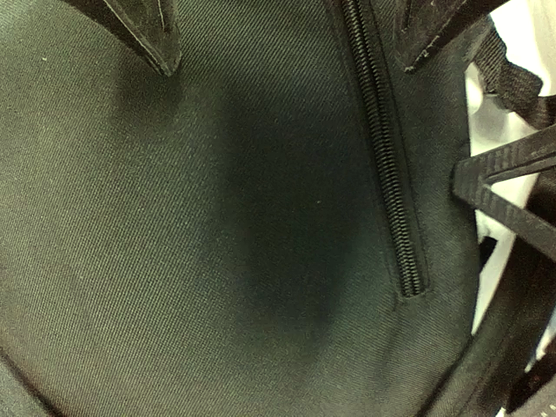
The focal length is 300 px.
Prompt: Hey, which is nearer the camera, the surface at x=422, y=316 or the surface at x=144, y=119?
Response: surface at x=144, y=119

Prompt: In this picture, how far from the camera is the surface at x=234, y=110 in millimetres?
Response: 102

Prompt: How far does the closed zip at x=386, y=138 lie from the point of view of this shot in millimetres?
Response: 111

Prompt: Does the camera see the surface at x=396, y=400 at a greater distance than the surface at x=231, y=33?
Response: Yes.

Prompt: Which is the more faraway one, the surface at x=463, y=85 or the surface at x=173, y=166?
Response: surface at x=463, y=85

